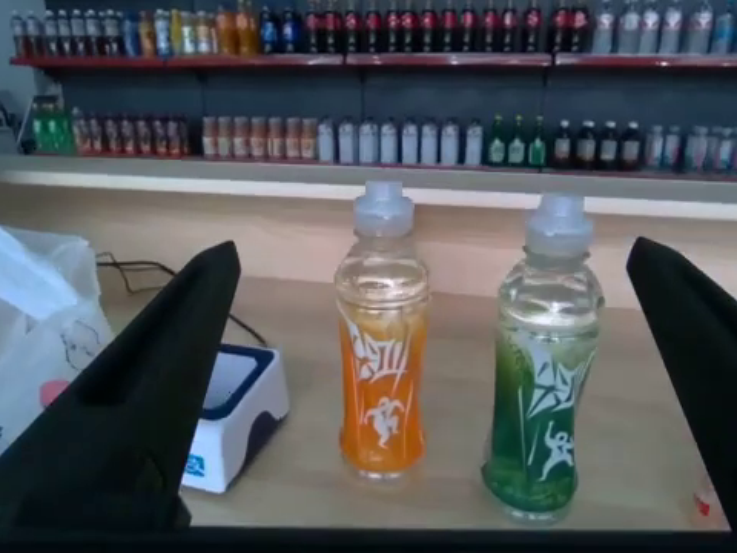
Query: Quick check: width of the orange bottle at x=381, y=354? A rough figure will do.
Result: The orange bottle at x=381, y=354: about 6 centimetres.
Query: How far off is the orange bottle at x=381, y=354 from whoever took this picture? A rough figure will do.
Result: It's 34 centimetres away.
